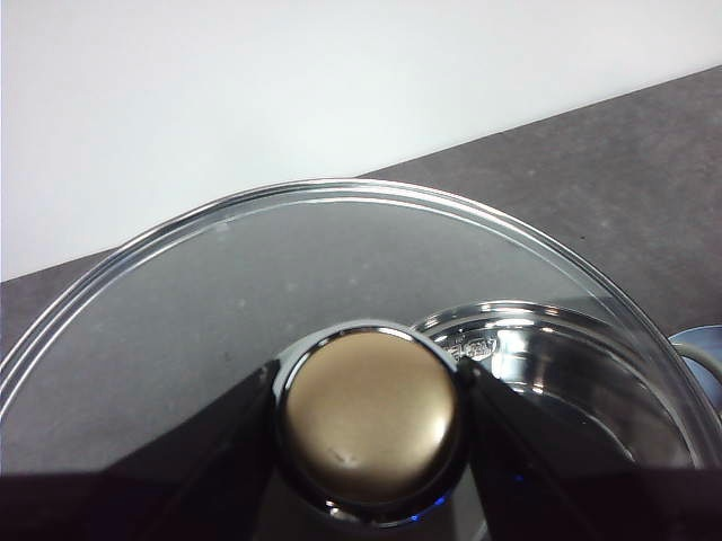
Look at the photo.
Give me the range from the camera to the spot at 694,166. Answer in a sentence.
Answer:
Seen from the camera, the spot at 694,166 lies at a depth of 74.7 centimetres.
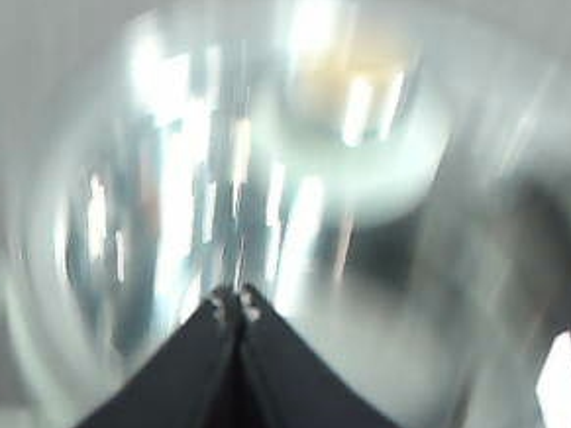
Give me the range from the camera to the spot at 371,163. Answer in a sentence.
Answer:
Seen from the camera, the spot at 371,163 lies at a depth of 32.1 centimetres.
